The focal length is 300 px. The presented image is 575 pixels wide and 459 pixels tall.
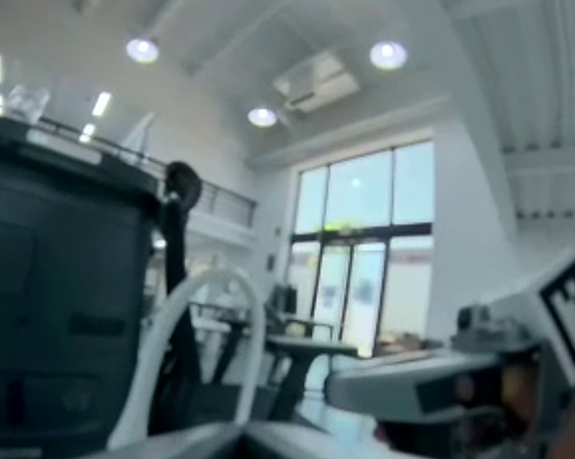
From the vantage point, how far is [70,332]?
423mm

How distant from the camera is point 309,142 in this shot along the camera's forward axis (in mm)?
6094

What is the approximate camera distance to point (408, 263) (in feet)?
15.846

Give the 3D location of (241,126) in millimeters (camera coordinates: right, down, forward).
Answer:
(-992, -2377, 6698)

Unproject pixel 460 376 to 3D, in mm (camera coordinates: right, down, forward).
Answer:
(102, 80, 150)

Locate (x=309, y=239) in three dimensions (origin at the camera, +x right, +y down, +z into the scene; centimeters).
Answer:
(45.2, 19.9, 618.4)

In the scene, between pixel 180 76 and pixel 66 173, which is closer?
pixel 66 173

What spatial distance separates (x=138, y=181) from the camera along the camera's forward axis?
519mm

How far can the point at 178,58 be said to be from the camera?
5135 mm

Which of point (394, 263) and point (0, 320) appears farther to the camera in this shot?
point (394, 263)

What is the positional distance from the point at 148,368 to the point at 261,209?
6801 mm

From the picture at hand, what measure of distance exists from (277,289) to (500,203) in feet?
13.429

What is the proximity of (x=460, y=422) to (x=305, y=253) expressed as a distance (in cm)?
603.6

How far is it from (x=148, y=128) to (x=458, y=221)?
5431mm

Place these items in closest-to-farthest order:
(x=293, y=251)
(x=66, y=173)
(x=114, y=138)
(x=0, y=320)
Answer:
(x=0, y=320), (x=66, y=173), (x=114, y=138), (x=293, y=251)

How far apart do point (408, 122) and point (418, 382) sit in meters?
5.751

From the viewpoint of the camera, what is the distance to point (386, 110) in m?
5.060

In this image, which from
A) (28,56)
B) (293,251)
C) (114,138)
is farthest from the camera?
(293,251)

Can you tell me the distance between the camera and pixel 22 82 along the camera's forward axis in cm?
363.4

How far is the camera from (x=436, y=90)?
14.973 ft

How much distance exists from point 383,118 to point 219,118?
10.853 feet

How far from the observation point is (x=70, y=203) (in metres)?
0.453

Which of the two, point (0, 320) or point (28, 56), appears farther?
point (28, 56)
